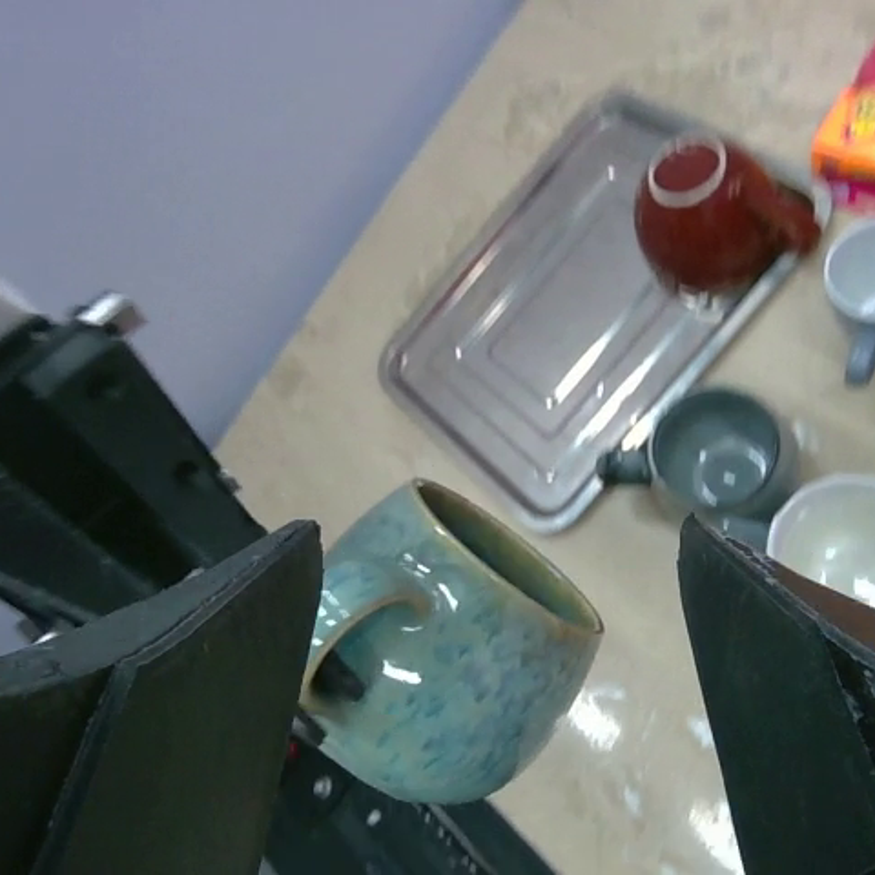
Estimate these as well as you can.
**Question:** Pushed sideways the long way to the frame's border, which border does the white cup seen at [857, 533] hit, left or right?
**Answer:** left

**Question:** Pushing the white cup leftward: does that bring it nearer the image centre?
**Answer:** yes

